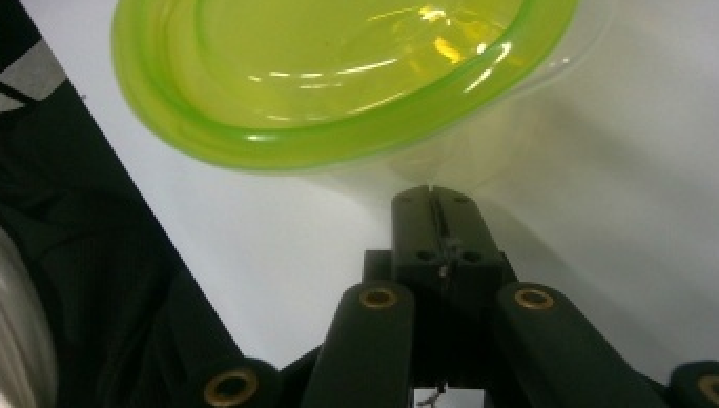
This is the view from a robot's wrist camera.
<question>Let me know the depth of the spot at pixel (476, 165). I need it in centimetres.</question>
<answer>About 11.5 cm.</answer>
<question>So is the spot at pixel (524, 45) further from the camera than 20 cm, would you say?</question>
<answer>No.</answer>
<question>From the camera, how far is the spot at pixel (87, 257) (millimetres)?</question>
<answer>About 247 mm.</answer>
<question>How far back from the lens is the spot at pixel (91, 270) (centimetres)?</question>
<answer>About 24.3 cm.</answer>
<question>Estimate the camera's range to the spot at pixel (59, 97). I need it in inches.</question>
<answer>About 12.9 in.</answer>
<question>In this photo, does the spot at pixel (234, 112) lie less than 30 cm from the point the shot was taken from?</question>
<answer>Yes.</answer>
